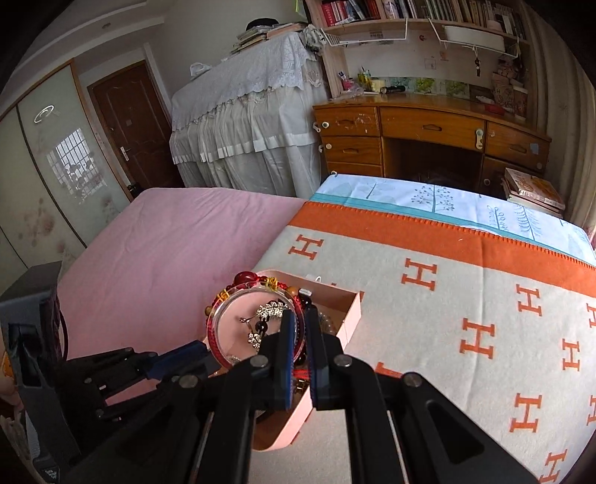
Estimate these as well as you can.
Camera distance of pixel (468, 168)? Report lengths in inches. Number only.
33.4

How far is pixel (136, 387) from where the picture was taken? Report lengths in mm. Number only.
360

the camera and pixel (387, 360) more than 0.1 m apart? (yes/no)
Yes

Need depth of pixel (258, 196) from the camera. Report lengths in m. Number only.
0.780

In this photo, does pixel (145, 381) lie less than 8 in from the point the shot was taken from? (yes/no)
No

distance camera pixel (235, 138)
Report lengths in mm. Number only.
1273

